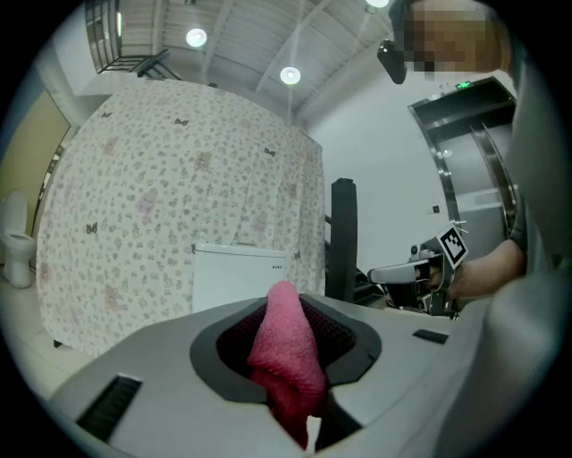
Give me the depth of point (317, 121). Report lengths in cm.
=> 333.5
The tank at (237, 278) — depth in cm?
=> 44.6
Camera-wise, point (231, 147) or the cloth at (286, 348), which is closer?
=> cloth at (286, 348)
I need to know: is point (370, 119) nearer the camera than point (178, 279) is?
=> No.
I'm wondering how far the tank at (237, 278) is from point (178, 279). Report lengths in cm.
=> 33.2
